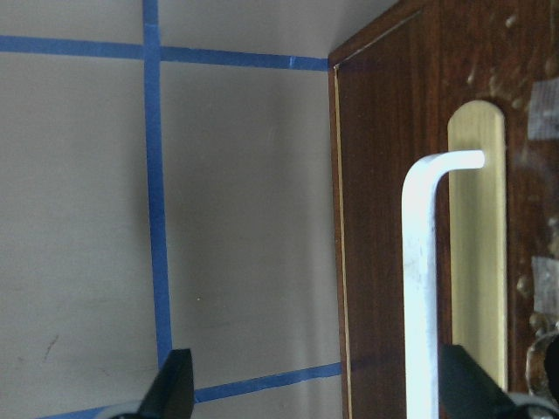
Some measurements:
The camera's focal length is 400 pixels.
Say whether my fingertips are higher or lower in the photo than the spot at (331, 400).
Higher.
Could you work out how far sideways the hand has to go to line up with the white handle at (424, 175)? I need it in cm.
4.5 centimetres to the right.
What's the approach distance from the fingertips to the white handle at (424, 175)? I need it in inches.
Roughly 0.5 inches.
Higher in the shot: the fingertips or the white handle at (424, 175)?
The white handle at (424, 175).
